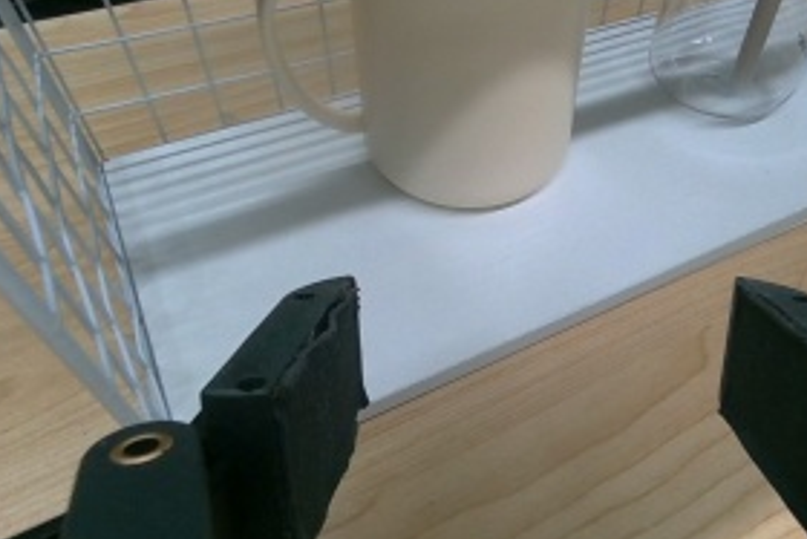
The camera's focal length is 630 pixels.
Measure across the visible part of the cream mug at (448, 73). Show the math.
True size ≈ 10.6 cm
Edge pixels: (275, 73), (577, 73)
Size in pixels = 577 - 275 = 302 px
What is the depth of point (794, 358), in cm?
7.9
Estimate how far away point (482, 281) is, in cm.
22.7
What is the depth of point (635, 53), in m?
0.323
